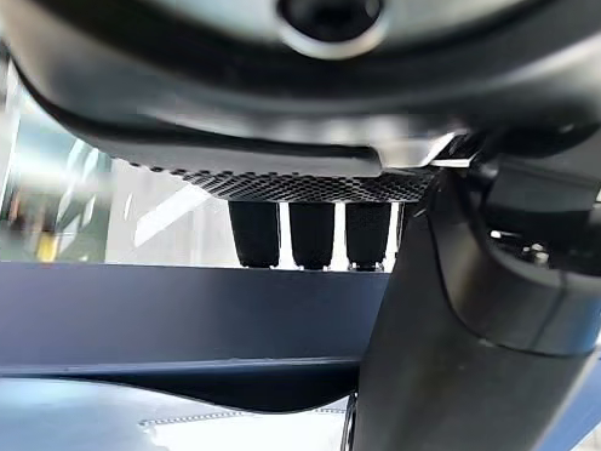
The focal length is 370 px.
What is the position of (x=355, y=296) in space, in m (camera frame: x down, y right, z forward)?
(0.022, 0.017, 0.109)

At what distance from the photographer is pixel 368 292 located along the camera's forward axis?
110mm

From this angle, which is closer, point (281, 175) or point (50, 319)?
point (281, 175)

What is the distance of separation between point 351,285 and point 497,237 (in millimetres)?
62

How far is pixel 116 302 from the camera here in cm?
11.1

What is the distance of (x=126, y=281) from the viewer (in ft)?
0.382

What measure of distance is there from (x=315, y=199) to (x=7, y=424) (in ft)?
0.368

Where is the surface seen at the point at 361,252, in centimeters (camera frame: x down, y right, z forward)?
(1.0, 2.3, 13.6)

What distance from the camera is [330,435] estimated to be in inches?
4.45

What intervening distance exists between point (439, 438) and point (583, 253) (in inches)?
1.62

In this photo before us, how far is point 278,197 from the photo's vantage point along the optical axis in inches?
4.04

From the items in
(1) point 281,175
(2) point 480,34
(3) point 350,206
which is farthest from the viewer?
(3) point 350,206

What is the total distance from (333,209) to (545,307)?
0.084 m

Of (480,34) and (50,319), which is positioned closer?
(480,34)

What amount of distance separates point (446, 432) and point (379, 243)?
7.8 cm

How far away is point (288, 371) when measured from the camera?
9.6 centimetres

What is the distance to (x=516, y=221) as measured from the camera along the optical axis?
0.177ft

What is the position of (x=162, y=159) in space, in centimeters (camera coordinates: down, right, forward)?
(-1.1, -2.3, 6.9)

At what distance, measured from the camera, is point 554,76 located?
0.045m

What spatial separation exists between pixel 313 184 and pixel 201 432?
8.5 centimetres

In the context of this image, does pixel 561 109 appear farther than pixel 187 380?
No

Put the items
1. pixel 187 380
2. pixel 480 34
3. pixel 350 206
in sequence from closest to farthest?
pixel 480 34, pixel 187 380, pixel 350 206

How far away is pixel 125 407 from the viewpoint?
10.7cm
